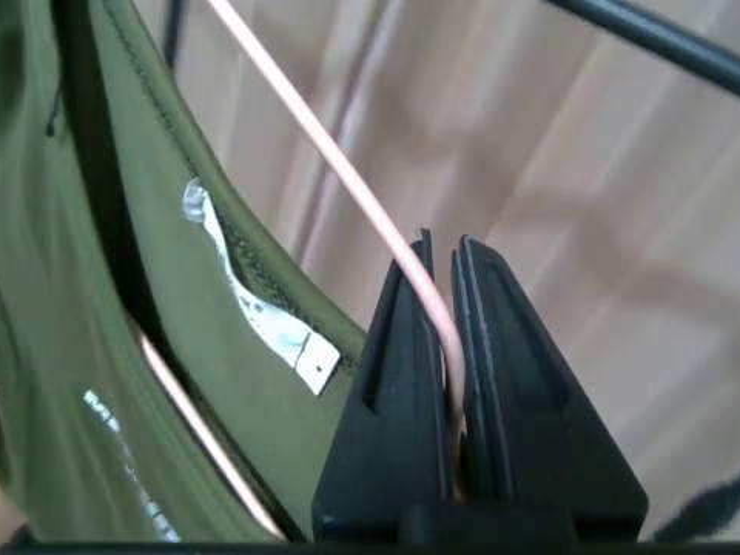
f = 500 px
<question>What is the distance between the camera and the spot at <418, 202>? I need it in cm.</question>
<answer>69.1cm or so.</answer>
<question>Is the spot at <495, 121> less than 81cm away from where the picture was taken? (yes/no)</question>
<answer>Yes</answer>
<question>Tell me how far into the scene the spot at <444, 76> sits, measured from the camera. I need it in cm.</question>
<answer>It's 59.4cm away.</answer>
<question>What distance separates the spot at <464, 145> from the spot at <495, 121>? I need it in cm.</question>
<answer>That's roughly 4.9cm.</answer>
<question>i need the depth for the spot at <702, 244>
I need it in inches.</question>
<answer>Looks like 21.4in.</answer>
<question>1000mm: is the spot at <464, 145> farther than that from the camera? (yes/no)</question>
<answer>No</answer>
